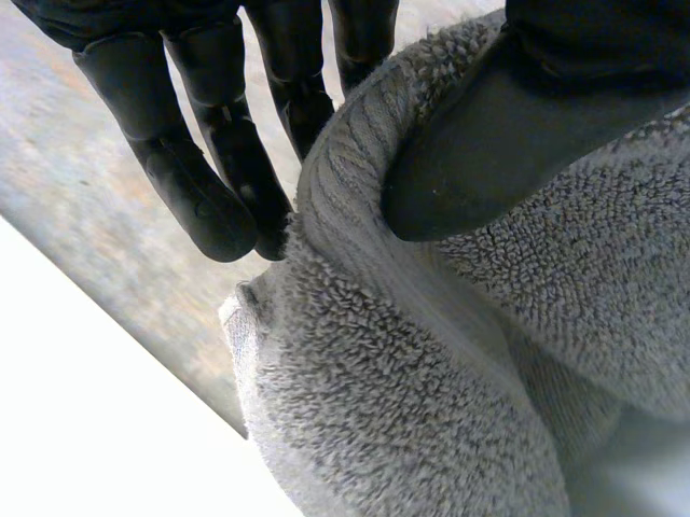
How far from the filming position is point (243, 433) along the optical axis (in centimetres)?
72.1

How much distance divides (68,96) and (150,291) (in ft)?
1.011

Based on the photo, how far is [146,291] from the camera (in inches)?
26.43

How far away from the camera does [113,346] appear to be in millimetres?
627

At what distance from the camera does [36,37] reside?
589mm

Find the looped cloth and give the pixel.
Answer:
(454, 377)

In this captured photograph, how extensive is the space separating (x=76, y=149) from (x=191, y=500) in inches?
20.40

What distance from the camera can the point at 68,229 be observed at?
0.640 metres

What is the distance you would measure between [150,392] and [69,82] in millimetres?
464

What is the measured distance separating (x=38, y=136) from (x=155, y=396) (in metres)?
0.413

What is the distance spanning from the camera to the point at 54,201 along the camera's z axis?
62.6 cm

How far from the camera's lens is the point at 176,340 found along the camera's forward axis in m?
0.689

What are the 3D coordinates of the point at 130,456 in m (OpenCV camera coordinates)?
(-0.290, 0.262, 0.566)

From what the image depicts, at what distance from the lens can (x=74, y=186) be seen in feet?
2.070

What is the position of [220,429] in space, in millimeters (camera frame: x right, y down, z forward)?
(-200, 266, 670)
